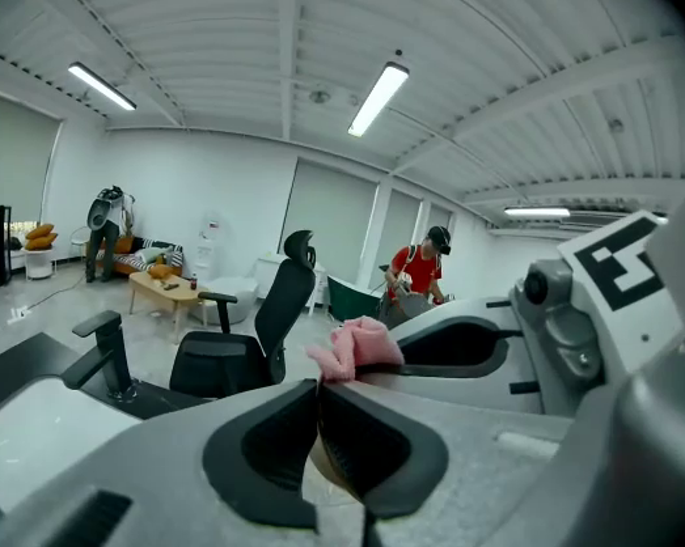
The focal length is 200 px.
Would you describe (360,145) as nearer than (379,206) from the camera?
Yes

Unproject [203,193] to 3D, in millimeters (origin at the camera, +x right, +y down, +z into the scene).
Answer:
(-2270, -1379, 2701)

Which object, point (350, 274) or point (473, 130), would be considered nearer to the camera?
point (473, 130)

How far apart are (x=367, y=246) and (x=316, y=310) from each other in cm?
149.8

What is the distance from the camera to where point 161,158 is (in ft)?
7.669

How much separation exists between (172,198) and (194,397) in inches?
146.16

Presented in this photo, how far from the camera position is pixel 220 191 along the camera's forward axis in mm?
2789

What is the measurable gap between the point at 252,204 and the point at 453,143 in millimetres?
3017

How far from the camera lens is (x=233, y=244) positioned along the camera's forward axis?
297.5 cm

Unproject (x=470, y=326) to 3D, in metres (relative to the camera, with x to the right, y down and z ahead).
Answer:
(0.082, 0.033, 0.114)

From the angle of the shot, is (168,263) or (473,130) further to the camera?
(168,263)

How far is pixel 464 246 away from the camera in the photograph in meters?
4.190

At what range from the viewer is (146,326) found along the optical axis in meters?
1.418

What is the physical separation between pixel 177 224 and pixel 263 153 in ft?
6.256

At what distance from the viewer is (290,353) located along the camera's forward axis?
6.168 ft

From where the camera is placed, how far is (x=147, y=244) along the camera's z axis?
242.9cm

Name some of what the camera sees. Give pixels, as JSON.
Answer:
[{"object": "brown bowl", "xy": [328, 465]}]

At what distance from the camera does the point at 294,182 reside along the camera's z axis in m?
3.209
